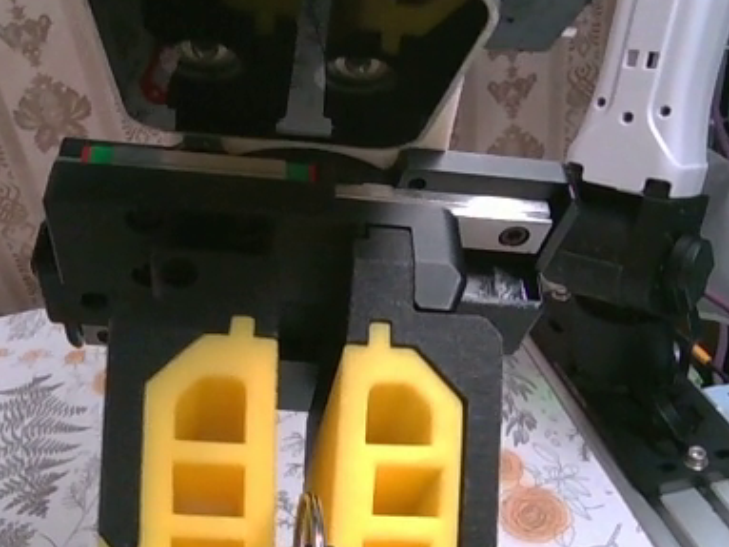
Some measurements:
[request] Tell me the distance from the camera to the spot at (x=353, y=96). In cm, please.
[reply] 10.6 cm.
[request] Tell me whether the spot at (x=208, y=349) is closer to the camera than the spot at (x=75, y=126). True or false?
[reply] True.
[request] In this picture, how far from the camera is the spot at (x=655, y=67)? In cm, please.
[reply] 39.6 cm.
[request] Can you tell how far the spot at (x=332, y=458) is from the camera? In cm, please.
[reply] 11.7 cm.
[request] Find the depth of the spot at (x=674, y=162). In cm, please.
[reply] 39.8 cm.
[request] Find the depth of the spot at (x=617, y=172). In cm, please.
[reply] 41.3 cm.
